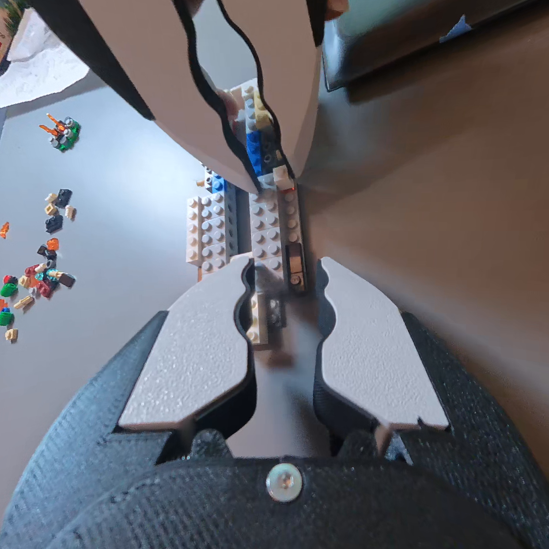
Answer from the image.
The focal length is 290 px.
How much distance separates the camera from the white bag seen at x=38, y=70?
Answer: 13.5 inches
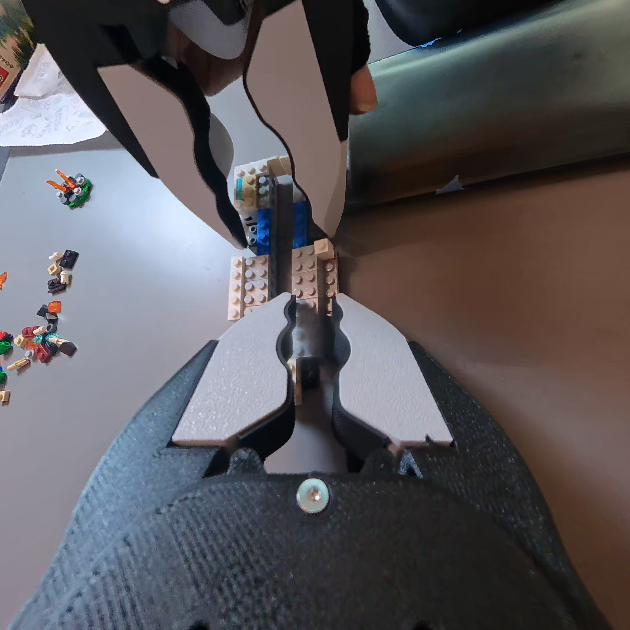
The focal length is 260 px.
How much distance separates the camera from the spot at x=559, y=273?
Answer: 5.2 inches
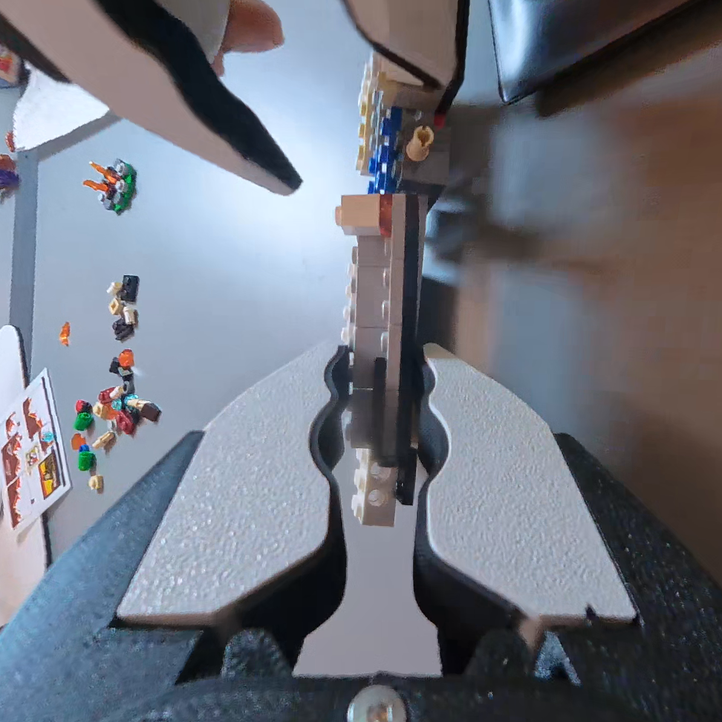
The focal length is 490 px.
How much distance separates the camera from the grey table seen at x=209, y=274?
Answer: 10.4 inches
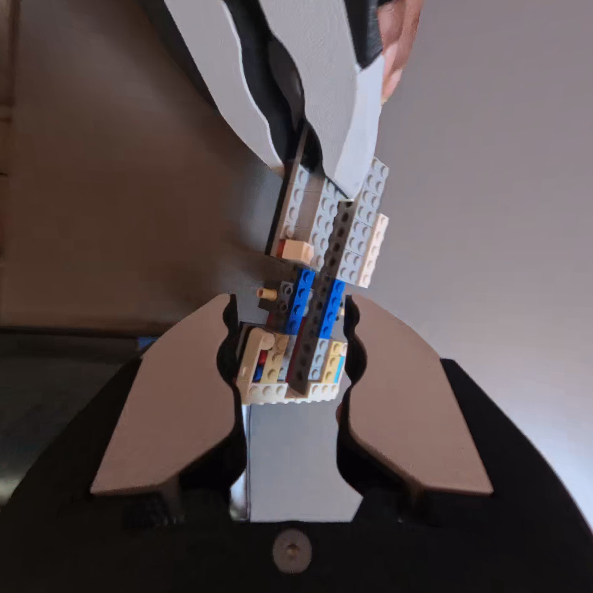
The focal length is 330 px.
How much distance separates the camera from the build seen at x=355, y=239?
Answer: 6.4 inches
